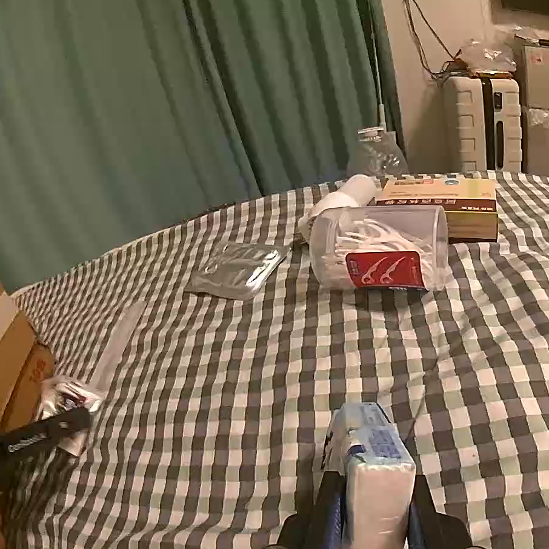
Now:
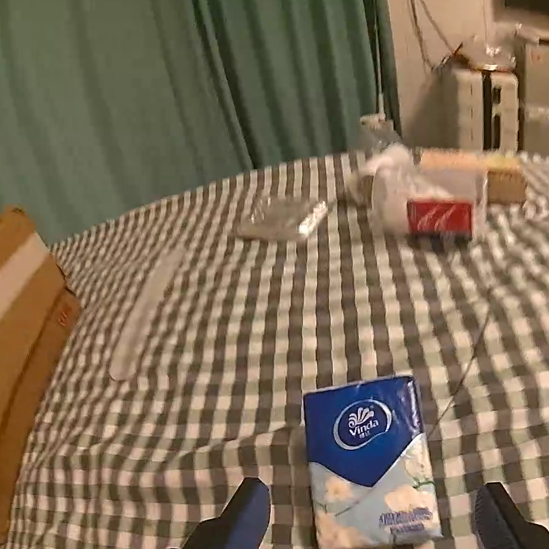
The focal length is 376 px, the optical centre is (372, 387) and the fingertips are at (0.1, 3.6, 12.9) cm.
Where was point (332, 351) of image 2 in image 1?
[258, 439]
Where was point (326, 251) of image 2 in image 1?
[270, 311]
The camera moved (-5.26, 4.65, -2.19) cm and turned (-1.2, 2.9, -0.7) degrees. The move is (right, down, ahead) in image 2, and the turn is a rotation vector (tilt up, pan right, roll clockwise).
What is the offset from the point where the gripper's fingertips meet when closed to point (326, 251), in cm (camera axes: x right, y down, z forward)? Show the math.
In image 1: (270, 311)
Lens distortion: small
With the camera's turn undone = (270, 311) rotated by (1.2, -2.9, 0.7) degrees = (250, 300)
Disparity in x = 250 - 326 = -76 px
Pixels from centre = 250 - 372 = -122 px
Depth = (focal length * move right - pixels from centre * move ahead) / disparity = (376 * (-5.26) - (-122) * (-2.19)) / (-76) = (-1977.76 - 267.18) / (-76) = -2244.94 / (-76) = 29.5 cm
Right of the camera: about -3.8 cm
Down from the camera: about -11.4 cm
From the fingertips = (right, down, depth) - fingertips = (-3.8, -11.4, 29.5) - (0.1, 3.6, 12.9) = (-3.9, -15.0, 16.6) cm
Would the fingertips close on that exact spot? no
